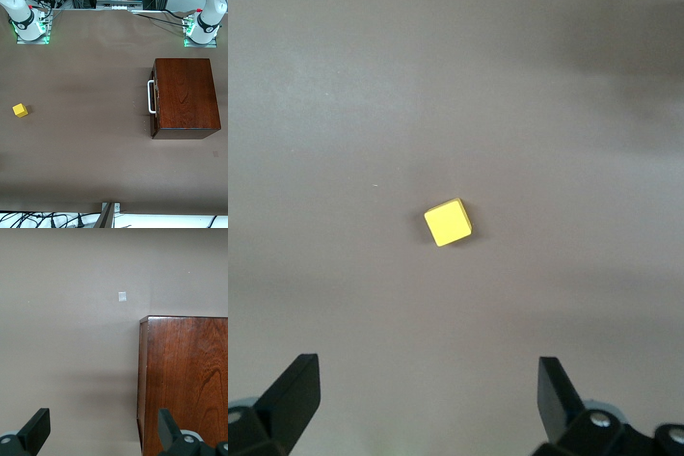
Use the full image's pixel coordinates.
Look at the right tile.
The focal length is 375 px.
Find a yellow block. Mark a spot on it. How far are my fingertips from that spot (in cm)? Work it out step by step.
Where the fingertips would meet: pixel (432, 365), depth ~ 16.4 cm
Yellow block: pixel (448, 221), depth ~ 49.8 cm
Ahead = object depth - fingertip depth = 49.8 - 16.4 = 33.4 cm
Right of the fingertips ~ -0.1 cm
Down from the fingertips ~ -7.0 cm
Distance = sqrt(ahead**2 + right**2 + down**2) = sqrt(33.4**2 + (-0.1)**2 + (-7.0)**2) = 34.1 cm
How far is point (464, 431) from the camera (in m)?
0.61
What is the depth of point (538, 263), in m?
0.55
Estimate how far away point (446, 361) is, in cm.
58.8
